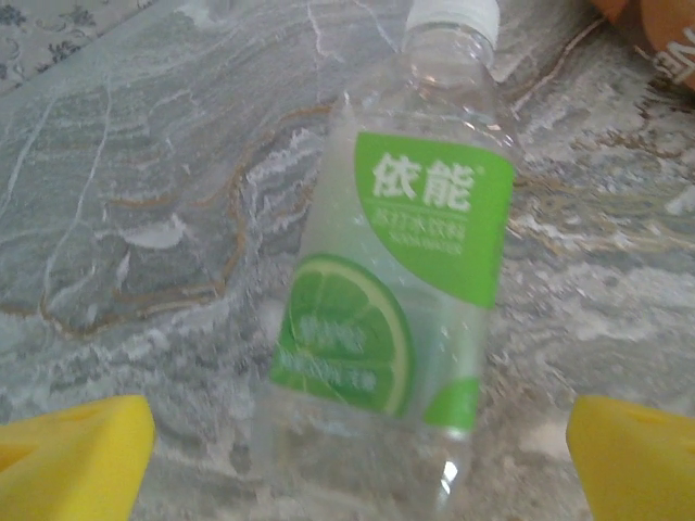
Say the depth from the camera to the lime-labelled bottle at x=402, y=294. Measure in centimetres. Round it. Roughly 11cm
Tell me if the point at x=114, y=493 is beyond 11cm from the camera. No
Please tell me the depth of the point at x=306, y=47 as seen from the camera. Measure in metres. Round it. Roughly 0.19m
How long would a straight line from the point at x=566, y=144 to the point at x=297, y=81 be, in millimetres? Roughly 116mm
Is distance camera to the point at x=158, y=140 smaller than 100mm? No
